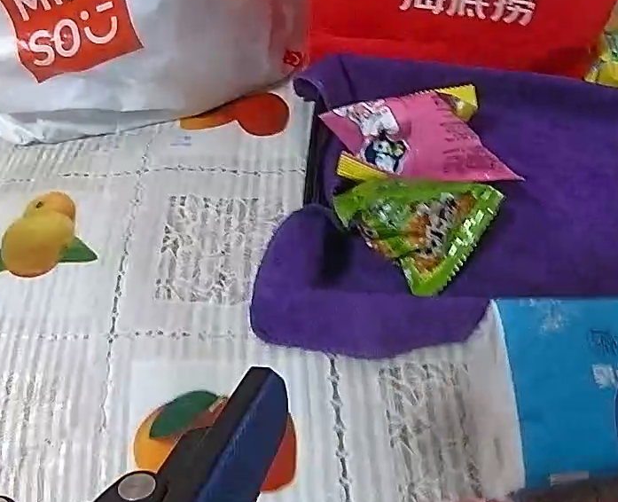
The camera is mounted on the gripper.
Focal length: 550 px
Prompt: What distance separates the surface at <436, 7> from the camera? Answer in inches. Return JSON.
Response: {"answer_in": 13.7}

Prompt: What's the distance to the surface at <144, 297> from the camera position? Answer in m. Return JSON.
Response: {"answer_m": 0.303}

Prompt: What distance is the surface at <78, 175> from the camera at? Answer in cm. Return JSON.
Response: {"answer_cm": 36.0}

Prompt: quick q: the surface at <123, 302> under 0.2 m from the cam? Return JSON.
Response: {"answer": false}

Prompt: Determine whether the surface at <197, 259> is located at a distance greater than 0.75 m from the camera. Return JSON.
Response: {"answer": false}

